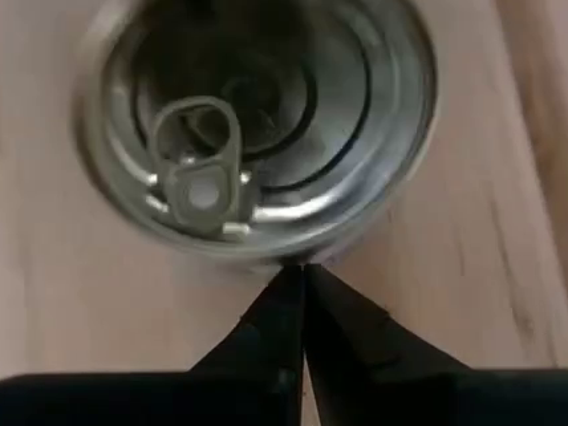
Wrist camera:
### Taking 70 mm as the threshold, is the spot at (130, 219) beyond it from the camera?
yes

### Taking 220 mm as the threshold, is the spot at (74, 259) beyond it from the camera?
no

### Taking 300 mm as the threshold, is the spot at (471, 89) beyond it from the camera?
no

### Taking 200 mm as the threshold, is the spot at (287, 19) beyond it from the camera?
no

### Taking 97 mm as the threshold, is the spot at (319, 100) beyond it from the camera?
yes

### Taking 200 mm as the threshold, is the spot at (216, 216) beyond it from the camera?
no

